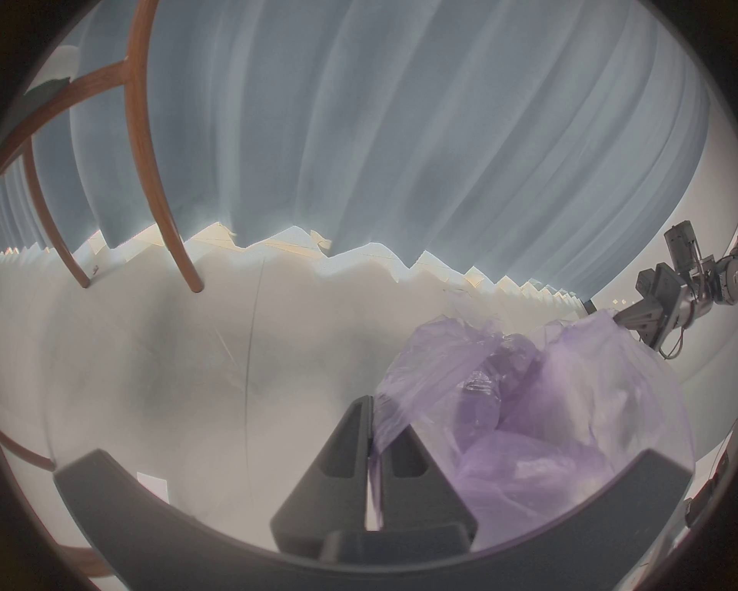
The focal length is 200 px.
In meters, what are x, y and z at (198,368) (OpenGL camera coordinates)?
(-0.283, -0.120, -0.259)

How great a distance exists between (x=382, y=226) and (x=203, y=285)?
44.5 cm

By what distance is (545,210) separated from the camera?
458 mm

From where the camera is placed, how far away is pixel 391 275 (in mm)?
552

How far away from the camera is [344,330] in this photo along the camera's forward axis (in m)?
0.404

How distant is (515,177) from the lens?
0.384 m

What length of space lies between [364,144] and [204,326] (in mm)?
421

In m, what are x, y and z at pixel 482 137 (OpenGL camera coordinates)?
(0.218, 0.304, -0.286)

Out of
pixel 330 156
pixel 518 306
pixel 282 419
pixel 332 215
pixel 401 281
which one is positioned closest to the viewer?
pixel 282 419

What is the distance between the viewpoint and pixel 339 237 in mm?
421

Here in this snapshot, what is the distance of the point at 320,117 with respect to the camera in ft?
0.928

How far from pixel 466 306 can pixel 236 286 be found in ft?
1.988

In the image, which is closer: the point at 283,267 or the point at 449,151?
the point at 449,151

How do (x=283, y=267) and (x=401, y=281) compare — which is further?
(x=401, y=281)

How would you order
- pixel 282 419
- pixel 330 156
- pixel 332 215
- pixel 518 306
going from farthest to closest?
1. pixel 518 306
2. pixel 332 215
3. pixel 330 156
4. pixel 282 419

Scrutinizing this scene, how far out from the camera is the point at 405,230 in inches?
19.56

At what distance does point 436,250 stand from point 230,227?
56.6 centimetres

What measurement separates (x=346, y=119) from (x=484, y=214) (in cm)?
42.5

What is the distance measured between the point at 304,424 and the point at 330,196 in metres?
0.412

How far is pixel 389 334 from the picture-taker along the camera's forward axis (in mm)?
434

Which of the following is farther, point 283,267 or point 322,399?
point 283,267

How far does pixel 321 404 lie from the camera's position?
1.000 feet

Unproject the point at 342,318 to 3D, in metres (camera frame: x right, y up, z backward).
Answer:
(-0.055, -0.048, -0.418)
